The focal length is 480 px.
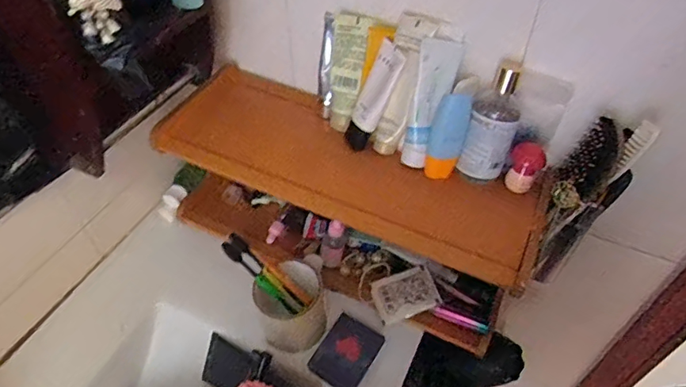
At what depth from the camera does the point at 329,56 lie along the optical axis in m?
0.607

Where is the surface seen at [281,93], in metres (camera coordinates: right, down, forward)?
(-0.089, -0.145, 0.699)

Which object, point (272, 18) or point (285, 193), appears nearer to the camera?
point (285, 193)

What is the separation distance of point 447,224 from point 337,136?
0.631 feet

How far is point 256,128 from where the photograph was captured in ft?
2.113

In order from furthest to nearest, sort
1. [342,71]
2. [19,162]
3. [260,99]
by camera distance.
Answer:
[260,99] → [342,71] → [19,162]

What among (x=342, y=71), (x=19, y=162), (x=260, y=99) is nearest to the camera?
(x=19, y=162)

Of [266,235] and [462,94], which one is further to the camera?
[266,235]

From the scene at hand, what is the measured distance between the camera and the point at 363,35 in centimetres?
58.0

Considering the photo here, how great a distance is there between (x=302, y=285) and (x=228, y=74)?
0.335 metres

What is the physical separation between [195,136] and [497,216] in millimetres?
386

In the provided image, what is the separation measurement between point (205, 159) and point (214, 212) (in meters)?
0.153

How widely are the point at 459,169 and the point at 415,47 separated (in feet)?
0.491

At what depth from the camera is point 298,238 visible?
2.289 feet

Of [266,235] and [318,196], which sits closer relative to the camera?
[318,196]

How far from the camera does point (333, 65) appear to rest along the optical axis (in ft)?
1.966

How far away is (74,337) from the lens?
658 mm

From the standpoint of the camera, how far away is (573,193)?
52.2 cm

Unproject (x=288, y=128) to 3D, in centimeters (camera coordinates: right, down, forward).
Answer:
(-7.4, -8.8, 65.3)

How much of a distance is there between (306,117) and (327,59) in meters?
0.090

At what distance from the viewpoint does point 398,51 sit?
54.5 cm

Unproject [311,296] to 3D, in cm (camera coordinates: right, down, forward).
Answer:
(-4.0, 13.1, 60.9)

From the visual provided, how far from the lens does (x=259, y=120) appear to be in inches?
25.85
